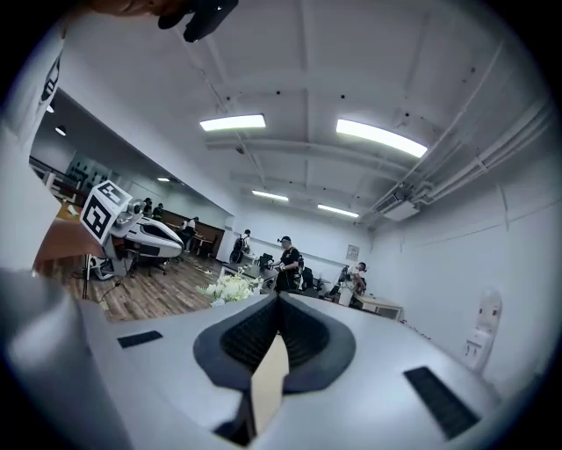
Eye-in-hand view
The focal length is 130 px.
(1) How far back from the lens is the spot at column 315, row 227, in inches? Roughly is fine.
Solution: about 181 inches
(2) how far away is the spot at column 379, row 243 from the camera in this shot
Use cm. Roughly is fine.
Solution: about 362 centimetres
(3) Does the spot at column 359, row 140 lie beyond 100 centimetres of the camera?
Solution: yes
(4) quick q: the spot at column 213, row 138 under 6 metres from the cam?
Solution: yes
